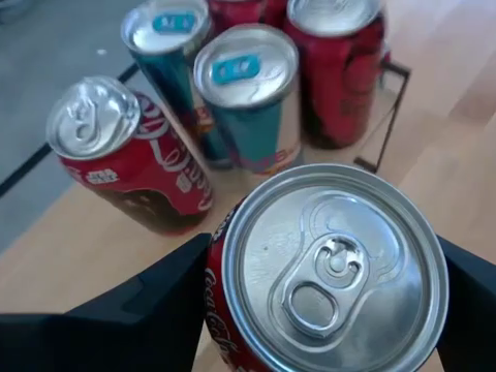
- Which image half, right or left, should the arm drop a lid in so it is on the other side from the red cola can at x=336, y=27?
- left
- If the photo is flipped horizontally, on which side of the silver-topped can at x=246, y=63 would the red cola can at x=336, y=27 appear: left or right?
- left
